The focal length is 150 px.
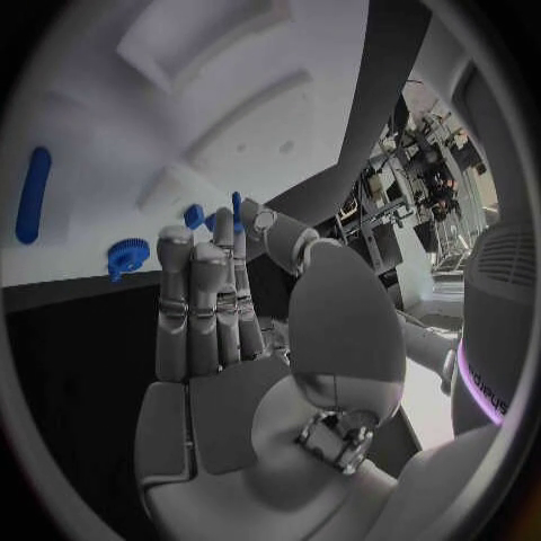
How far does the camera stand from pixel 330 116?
11.8cm

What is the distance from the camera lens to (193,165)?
0.369 feet

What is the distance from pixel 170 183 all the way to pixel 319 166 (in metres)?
0.21

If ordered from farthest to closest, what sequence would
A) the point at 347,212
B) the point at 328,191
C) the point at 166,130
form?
the point at 347,212 → the point at 328,191 → the point at 166,130

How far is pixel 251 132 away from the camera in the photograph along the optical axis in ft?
0.35

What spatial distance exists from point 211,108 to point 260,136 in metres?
0.05

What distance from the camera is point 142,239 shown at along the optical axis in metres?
0.16

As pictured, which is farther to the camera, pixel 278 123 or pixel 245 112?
pixel 278 123

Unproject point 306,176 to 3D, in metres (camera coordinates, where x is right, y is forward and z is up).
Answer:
(0.064, 0.225, 0.123)

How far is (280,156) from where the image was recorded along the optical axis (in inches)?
6.02

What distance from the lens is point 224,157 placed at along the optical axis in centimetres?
12.0

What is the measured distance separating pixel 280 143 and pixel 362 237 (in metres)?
1.32

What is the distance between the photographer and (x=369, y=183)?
1.05 m

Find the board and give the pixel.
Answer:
(103, 103)

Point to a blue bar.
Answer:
(34, 193)

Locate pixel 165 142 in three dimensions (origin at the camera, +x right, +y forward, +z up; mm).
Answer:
(-75, 81, 75)

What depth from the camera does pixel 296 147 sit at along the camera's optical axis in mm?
149

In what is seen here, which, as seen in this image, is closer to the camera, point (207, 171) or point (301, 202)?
point (207, 171)

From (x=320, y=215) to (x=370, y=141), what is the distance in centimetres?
34.5
